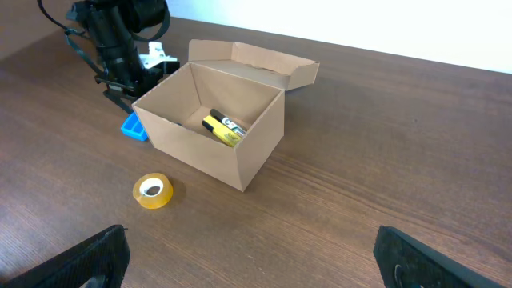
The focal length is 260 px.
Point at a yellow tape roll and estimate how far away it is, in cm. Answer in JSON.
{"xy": [152, 180], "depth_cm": 40.4}
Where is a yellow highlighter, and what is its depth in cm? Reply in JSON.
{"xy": [221, 131], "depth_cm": 46.7}
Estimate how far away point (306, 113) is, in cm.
50.1
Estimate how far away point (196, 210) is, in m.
0.382
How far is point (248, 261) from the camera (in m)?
0.330
